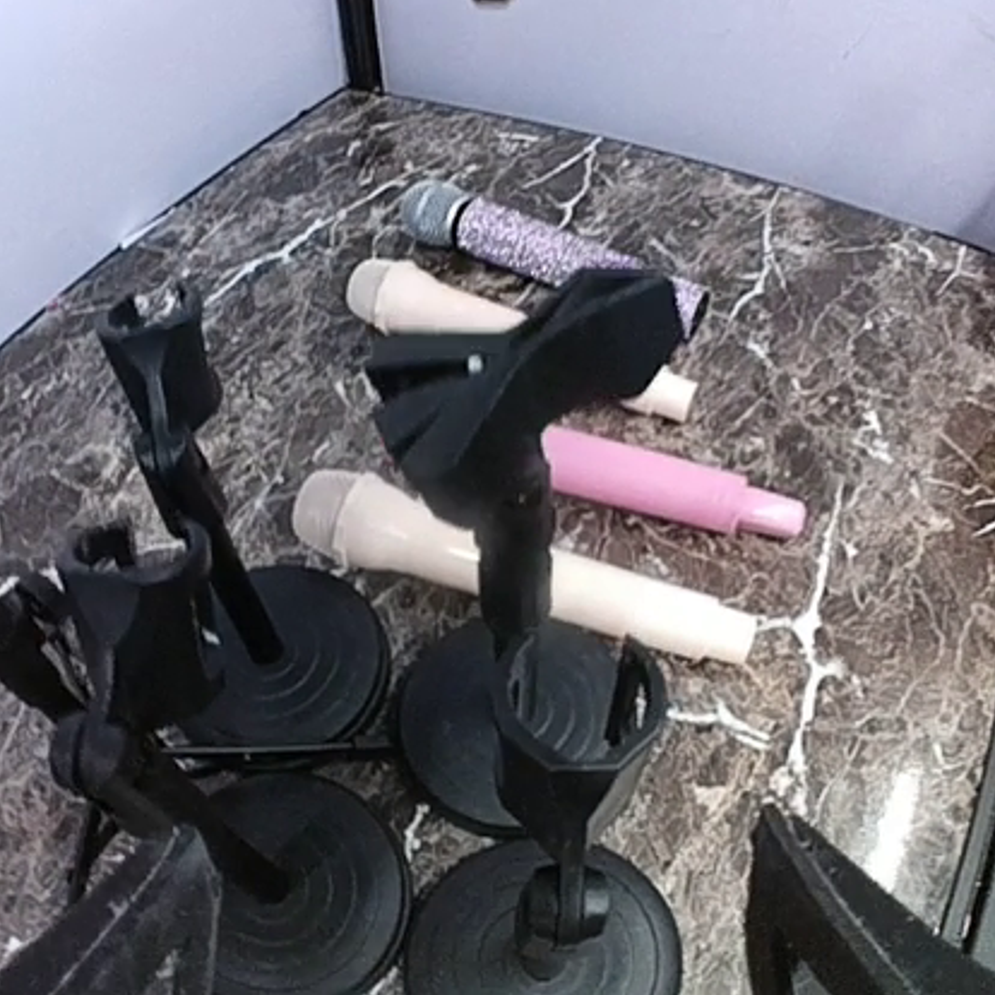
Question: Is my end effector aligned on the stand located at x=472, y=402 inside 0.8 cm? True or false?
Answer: False.

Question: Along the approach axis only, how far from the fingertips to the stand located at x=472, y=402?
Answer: Around 11.1 cm.

